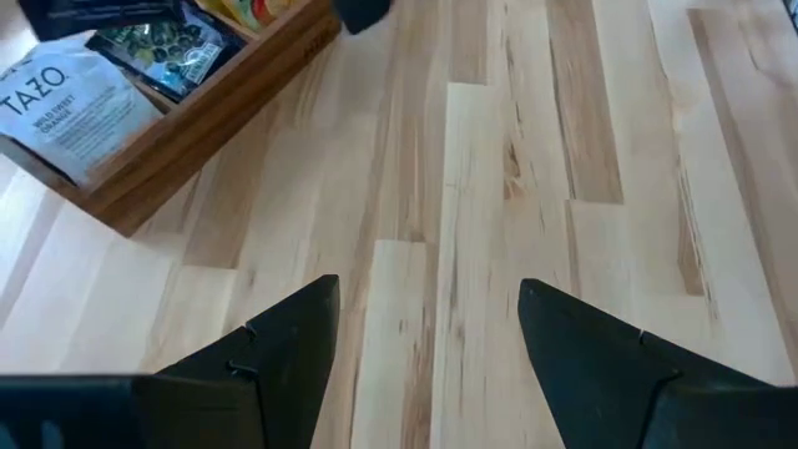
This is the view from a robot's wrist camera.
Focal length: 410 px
In the end effector's frame, what displacement reaches the wooden tray at (200, 119)? [meters] Return JSON. Count right and up and forward as positive.
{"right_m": -0.149, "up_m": 0.032, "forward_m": 0.186}

Along the gripper's pointing direction, how far is the fingertip plane from the white sachet at (69, 106)? [meters] Return JSON.
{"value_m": 0.143}

how about the white sachet at (69, 106), up or down from the gripper's centerline in the gripper cam? Return JSON.
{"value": "up"}

Should you shift left or right to be lined up with the white sachet at (69, 106)? Return JSON.
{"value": "left"}

